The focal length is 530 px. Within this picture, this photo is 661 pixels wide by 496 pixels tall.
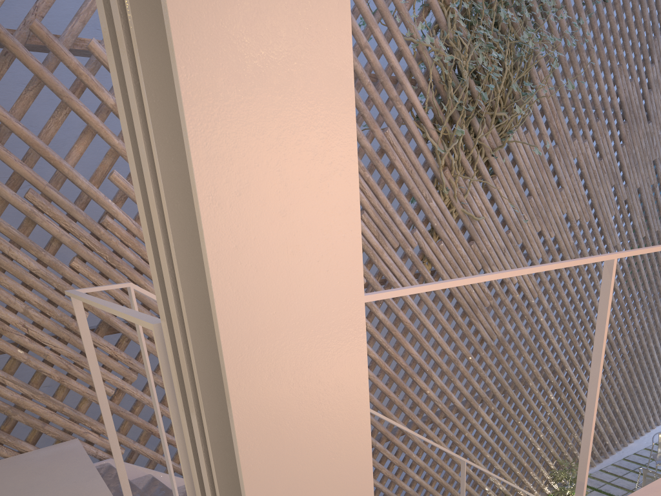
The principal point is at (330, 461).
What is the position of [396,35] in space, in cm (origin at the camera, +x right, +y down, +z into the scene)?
(25, -163, 204)

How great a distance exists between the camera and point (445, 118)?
7.54ft

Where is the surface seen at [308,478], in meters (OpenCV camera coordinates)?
(-0.02, 0.02, 0.53)

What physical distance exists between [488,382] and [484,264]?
65cm

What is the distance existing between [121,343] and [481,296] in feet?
6.13

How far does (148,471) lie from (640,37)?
12.1ft

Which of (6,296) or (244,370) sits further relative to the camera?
(6,296)

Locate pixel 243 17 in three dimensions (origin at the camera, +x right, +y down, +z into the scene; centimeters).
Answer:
(-6, -31, 38)

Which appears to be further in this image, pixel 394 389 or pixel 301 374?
pixel 394 389

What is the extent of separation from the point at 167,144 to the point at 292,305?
166 millimetres

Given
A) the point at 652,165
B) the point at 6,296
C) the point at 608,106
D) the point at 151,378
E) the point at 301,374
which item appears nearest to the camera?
the point at 301,374

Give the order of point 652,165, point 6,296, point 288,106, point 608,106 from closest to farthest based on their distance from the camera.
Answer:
point 288,106 < point 6,296 < point 608,106 < point 652,165

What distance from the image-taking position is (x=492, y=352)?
302cm

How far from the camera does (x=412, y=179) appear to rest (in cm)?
228

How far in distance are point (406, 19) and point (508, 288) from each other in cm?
136

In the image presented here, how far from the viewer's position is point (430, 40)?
6.74 ft

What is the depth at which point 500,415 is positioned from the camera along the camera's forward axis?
3215 mm

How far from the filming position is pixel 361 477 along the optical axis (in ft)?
1.87

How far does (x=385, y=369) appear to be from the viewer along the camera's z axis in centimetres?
250

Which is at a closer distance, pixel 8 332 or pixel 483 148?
pixel 8 332

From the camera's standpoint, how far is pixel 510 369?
10.3ft

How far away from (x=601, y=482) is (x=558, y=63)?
2742mm

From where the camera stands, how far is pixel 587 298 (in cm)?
348
